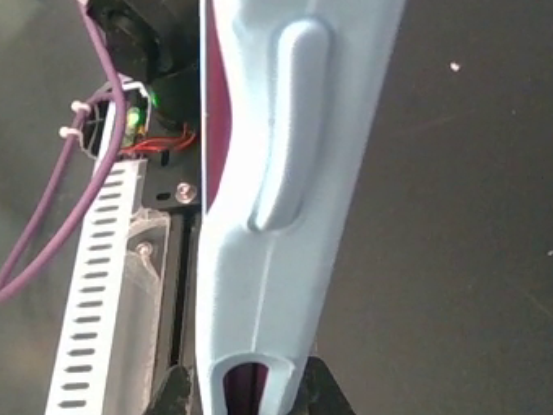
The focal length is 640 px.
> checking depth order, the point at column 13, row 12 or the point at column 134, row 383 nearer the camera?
point at column 134, row 383
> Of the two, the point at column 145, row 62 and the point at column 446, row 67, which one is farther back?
point at column 446, row 67
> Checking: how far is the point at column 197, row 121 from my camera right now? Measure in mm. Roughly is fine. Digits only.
469
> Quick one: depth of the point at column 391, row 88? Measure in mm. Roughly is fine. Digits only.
471
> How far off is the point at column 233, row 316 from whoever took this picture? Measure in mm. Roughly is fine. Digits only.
68
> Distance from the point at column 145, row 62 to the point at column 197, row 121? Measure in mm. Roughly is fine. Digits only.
81
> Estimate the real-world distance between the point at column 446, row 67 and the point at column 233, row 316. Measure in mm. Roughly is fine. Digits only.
435
